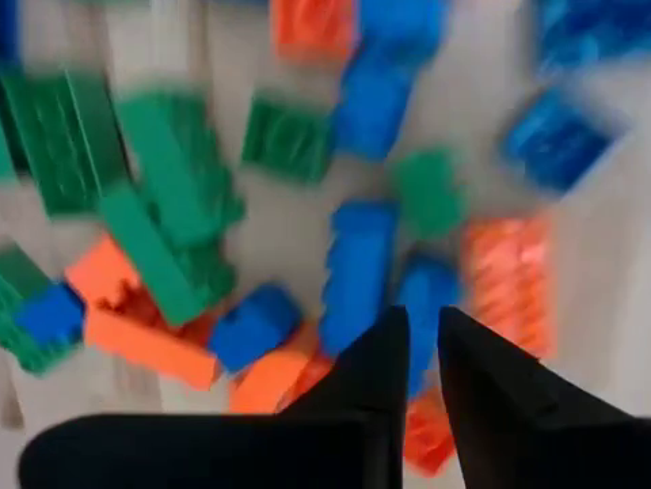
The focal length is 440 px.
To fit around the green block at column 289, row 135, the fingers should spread 3.4 centimeters.
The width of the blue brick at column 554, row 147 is 3.2 centimeters.
